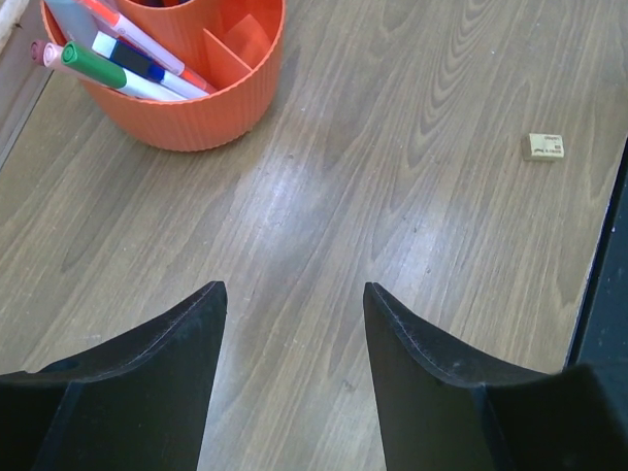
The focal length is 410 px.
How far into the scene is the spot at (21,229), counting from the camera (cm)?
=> 30.2
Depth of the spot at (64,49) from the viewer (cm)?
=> 20.2
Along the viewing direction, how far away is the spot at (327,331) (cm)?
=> 31.6
